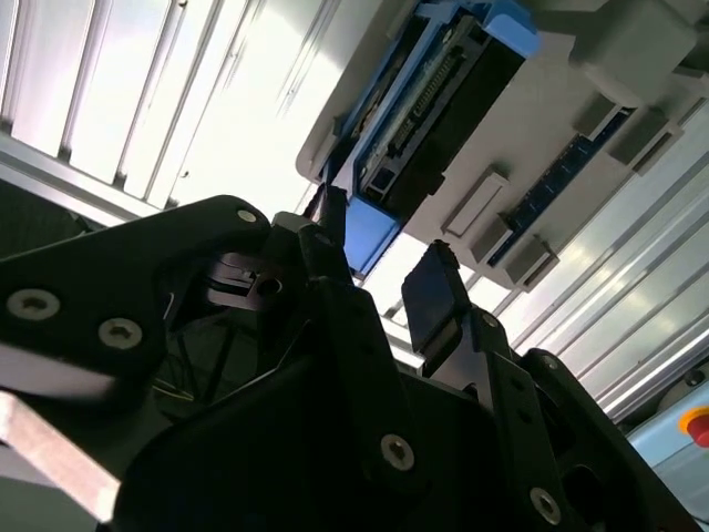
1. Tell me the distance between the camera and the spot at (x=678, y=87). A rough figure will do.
I'd say 28cm.
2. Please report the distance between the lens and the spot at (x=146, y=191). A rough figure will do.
I'd estimate 33cm.
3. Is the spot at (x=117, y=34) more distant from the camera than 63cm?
no
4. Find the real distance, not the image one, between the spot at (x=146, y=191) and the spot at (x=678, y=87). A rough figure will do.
They're about 38cm apart.
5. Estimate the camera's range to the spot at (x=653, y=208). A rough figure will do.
Depth: 33cm.
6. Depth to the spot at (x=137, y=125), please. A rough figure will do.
31cm or so.
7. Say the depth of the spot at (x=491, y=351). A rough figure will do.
The camera is 10cm from the spot at (x=491, y=351).
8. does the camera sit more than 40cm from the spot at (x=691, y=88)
no
